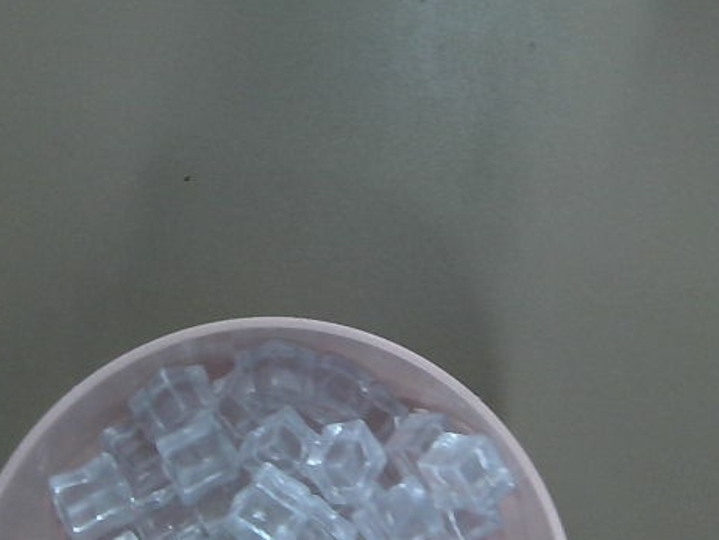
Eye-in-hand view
estimated depth of the spot at x=630, y=69	13.0 inches
range to the spot at x=697, y=503	12.4 inches
the spot at x=361, y=217 depth (from camera)	12.3 inches
the spot at x=148, y=60 z-depth	12.3 inches
camera depth of the spot at x=41, y=264	11.8 inches
